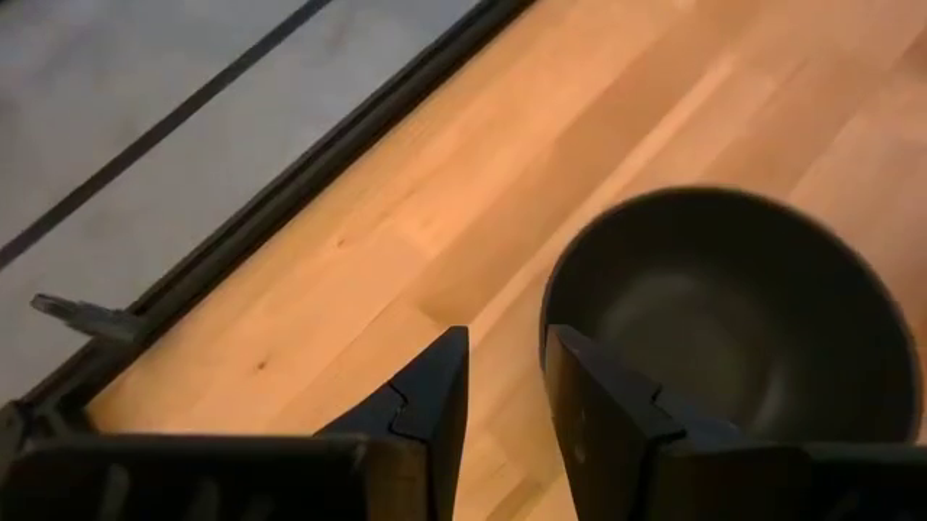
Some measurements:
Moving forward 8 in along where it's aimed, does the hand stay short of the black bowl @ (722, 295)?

nope

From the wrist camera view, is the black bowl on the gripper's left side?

nope

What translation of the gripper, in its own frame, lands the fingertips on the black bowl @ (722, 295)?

5.3 in to the right, 2.0 in down, 5.8 in forward

